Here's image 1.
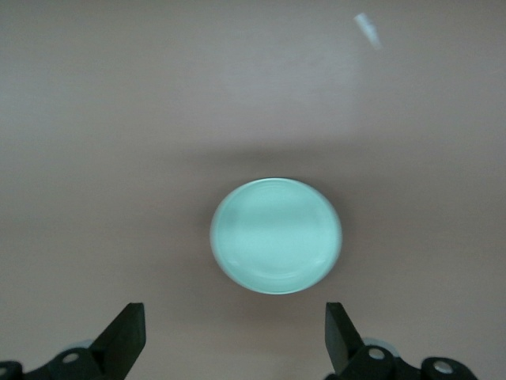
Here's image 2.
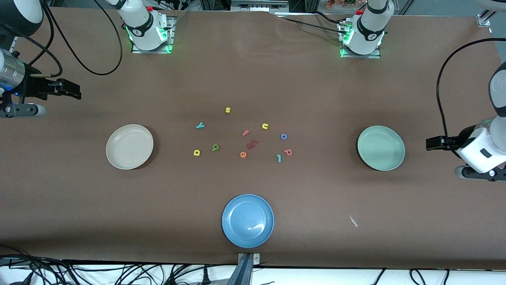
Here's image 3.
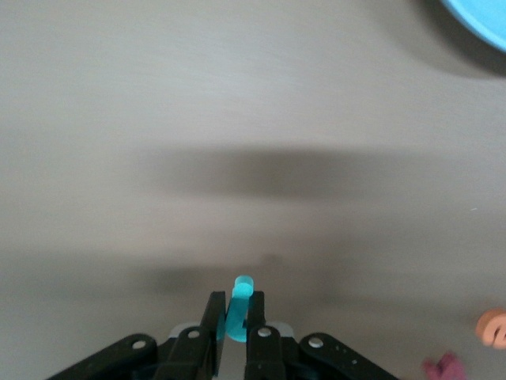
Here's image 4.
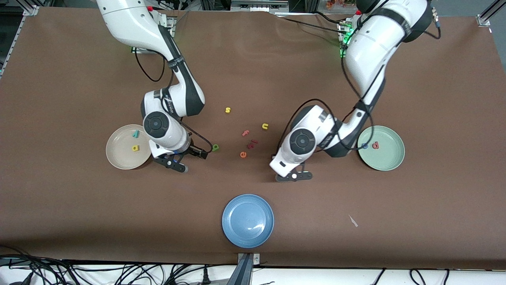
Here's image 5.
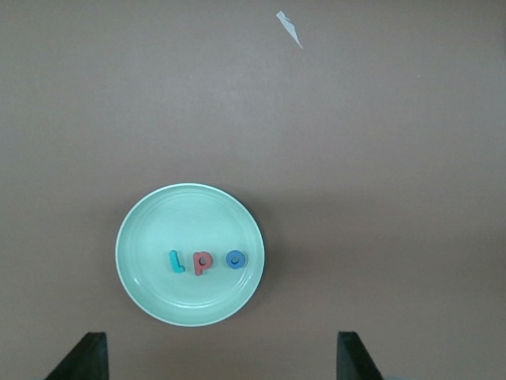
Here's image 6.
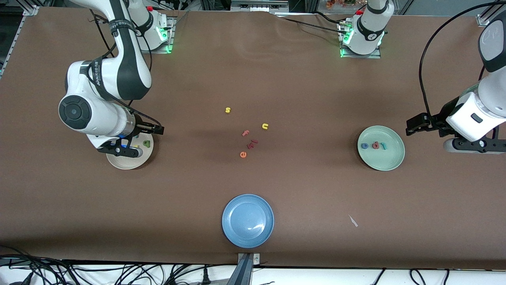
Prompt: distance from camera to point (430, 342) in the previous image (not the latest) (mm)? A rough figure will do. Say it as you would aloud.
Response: five hundred seventy millimetres

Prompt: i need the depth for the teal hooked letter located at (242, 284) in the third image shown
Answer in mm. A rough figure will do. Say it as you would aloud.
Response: one hundred forty-seven millimetres

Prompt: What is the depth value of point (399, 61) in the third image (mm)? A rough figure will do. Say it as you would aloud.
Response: one hundred seventy-five millimetres

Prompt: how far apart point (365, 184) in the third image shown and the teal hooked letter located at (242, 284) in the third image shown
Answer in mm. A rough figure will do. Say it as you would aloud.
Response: one hundred millimetres

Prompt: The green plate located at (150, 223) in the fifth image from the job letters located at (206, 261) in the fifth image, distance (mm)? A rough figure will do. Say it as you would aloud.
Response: ninety-two millimetres

